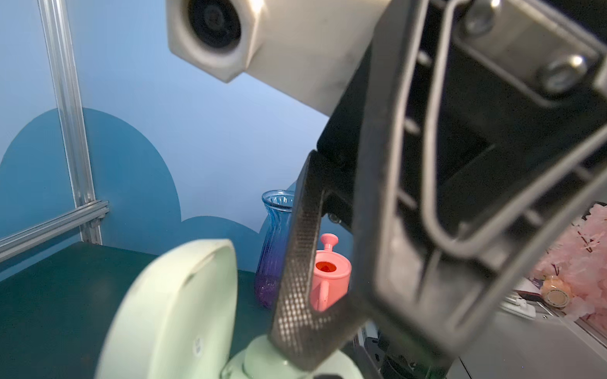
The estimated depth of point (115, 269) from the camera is 56.1 centimeters.
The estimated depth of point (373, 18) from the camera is 9.3 centimeters.
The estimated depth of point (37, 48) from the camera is 52.4 centimeters.
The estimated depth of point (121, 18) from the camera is 55.4 centimeters.
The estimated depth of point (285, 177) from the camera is 64.0 centimeters.
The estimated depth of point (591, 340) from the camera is 61.5 centimeters.
